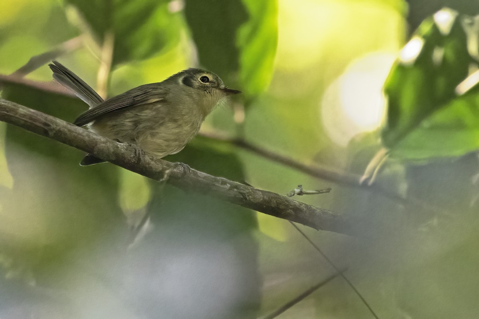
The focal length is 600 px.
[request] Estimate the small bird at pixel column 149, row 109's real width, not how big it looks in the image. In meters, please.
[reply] Just about 0.036 meters.
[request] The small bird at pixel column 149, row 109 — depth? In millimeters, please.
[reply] I'd say 316 millimeters.
